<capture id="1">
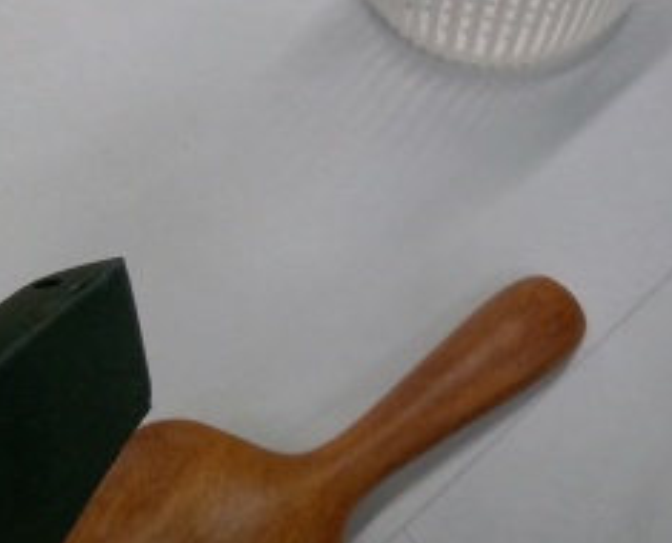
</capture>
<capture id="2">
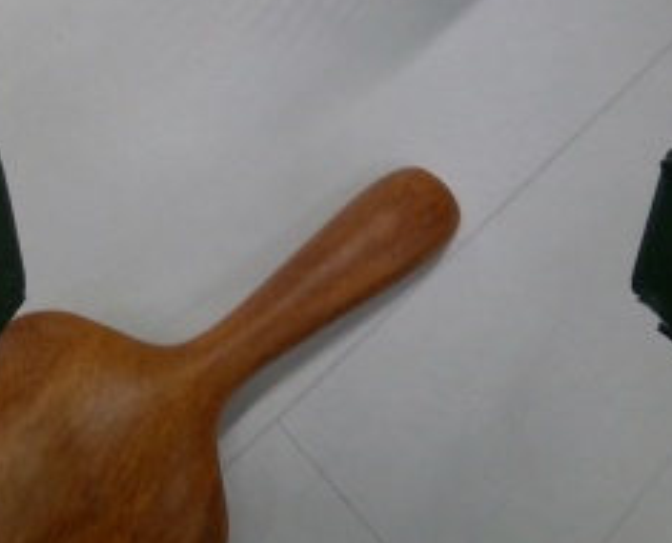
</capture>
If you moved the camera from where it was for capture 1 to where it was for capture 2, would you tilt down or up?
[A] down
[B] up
[A] down
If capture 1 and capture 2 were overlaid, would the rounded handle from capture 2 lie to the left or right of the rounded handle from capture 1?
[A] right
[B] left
[B] left
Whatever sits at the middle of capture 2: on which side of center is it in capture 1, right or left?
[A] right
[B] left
[A] right
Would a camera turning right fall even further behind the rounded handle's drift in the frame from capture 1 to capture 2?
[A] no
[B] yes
[B] yes
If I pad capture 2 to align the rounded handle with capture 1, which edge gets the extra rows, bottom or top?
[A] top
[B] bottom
[A] top
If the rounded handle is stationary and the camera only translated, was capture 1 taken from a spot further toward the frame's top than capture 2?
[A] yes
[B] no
[A] yes
